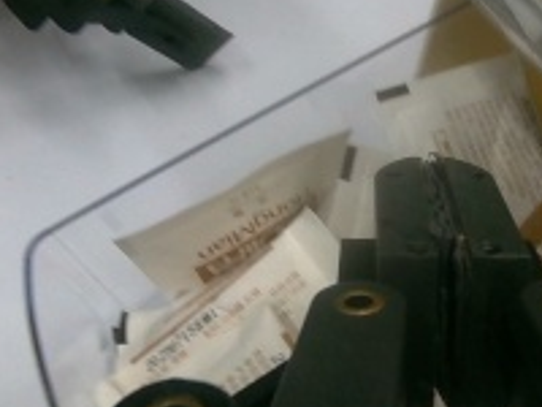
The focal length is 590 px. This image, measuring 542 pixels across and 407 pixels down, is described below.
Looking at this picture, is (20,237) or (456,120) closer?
(456,120)

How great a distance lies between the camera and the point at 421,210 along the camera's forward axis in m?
0.092

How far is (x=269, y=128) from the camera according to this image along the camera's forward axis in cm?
25.2

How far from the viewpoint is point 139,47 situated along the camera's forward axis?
0.910 feet

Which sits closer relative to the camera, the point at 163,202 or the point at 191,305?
the point at 191,305

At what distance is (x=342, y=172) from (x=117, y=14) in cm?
11.6

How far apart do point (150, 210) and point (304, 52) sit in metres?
0.109

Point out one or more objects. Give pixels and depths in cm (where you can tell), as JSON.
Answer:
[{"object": "sachets", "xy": [231, 248], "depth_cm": 17.8}, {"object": "clear tray", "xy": [58, 248]}]

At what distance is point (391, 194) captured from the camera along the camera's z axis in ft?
0.333

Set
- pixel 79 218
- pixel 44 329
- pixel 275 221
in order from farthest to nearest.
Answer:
pixel 79 218
pixel 44 329
pixel 275 221

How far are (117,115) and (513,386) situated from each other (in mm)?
211

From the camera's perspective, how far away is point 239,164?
0.786ft

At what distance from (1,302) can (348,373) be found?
0.173 m

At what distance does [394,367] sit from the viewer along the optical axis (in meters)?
0.061

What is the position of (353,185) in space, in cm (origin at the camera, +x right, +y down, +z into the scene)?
(2.4, -0.5, 16.5)

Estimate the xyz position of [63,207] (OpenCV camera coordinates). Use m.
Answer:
(-0.073, 0.001, 0.227)

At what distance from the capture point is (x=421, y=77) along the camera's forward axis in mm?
173

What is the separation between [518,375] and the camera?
0.073 metres
